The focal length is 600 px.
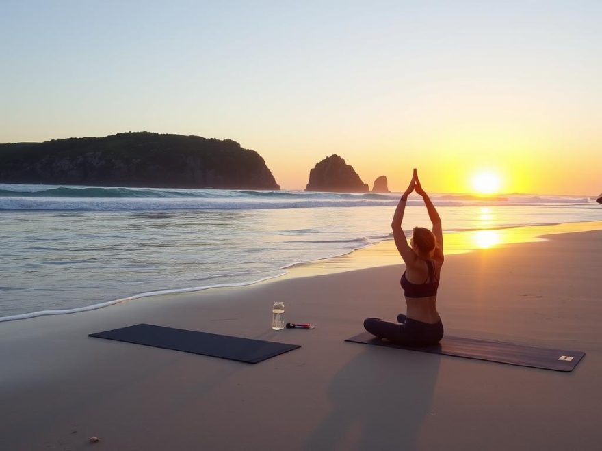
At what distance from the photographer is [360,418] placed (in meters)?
4.22

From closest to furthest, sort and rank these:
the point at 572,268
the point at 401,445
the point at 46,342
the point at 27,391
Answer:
the point at 401,445
the point at 27,391
the point at 46,342
the point at 572,268

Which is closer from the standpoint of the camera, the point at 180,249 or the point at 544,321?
the point at 544,321

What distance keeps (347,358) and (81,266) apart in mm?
7299

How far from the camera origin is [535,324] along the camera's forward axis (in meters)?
7.12

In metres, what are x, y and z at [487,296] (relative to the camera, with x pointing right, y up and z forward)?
(2.76, -1.05, 8.93)

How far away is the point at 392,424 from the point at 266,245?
468 inches

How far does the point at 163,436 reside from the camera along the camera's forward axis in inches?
153

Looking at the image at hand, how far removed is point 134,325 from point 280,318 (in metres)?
1.68

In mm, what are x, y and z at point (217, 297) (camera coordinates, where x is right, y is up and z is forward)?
(-1209, -1041, 8688)

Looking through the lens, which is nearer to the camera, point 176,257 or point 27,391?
point 27,391

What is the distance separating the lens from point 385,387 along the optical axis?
488 centimetres

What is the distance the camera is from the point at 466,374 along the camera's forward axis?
205 inches

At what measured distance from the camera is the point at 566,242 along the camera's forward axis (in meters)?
17.5

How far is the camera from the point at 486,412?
4.36 m

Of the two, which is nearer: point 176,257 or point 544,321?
point 544,321

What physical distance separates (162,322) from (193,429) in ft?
10.7

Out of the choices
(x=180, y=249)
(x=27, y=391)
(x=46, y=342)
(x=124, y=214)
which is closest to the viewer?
(x=27, y=391)

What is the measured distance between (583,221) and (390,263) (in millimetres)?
22191

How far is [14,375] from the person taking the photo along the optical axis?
16.7 feet

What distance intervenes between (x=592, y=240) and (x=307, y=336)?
1469 centimetres

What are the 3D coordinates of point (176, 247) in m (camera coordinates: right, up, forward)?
(-3.10, -0.54, 15.04)

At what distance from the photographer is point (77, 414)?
4.25 metres
